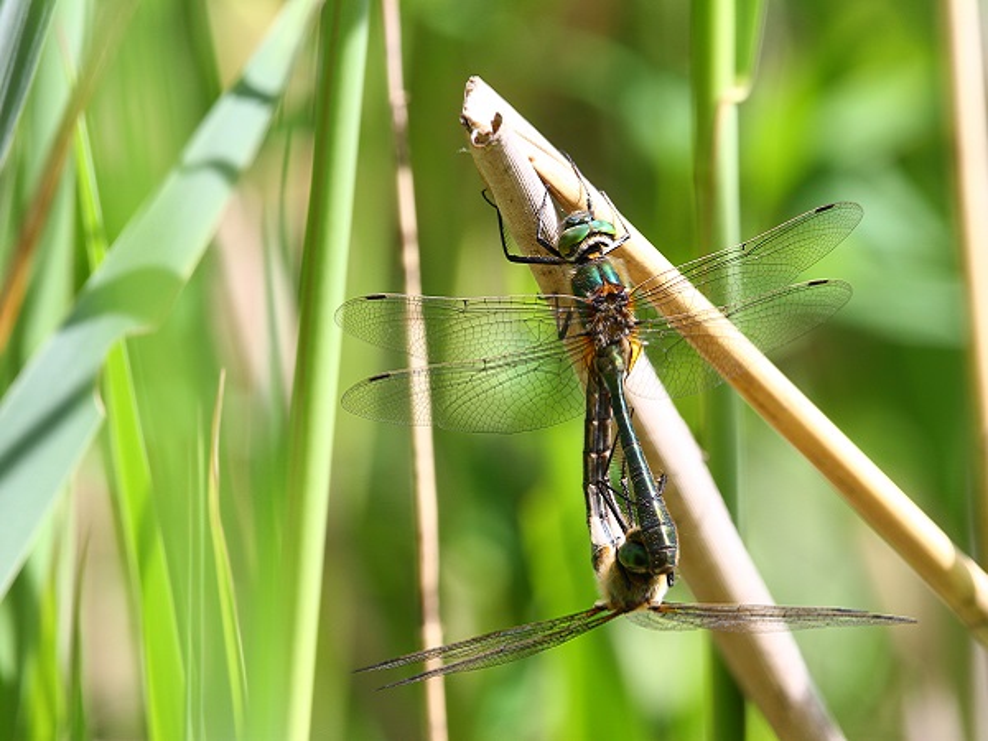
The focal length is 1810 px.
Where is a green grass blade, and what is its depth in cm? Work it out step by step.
Position in the image: (224, 578)
Edge pixels: (221, 377), (237, 736)
Size in pixels = √((237 − 221)² + (736 − 377)²) = 359 px
Real size ≈ 4.4 cm
Distance from the camera = focal length × real size ÷ size in pixels = 1810 × 4.4 ÷ 359 = 22.2 cm
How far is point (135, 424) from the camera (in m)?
0.23
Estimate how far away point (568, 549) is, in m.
0.30
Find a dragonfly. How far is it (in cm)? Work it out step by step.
Position in the image: (634, 605)
Edge pixels: (363, 669), (911, 619)
Size in pixels = √((911 − 363)² + (669 − 619)²) = 550 px
Real size ≈ 7.5 cm
Distance from the camera = focal length × real size ÷ size in pixels = 1810 × 7.5 ÷ 550 = 24.7 cm
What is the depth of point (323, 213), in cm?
21.6
